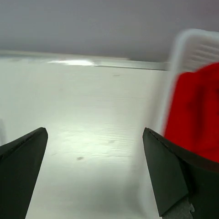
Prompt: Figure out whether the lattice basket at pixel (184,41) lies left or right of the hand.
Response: Right

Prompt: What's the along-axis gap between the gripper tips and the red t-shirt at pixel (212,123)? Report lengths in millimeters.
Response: 91 mm

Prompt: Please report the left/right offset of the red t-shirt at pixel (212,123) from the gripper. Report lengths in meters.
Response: Right 0.188 m

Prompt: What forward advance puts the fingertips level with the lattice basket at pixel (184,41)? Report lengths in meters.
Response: 0.228 m

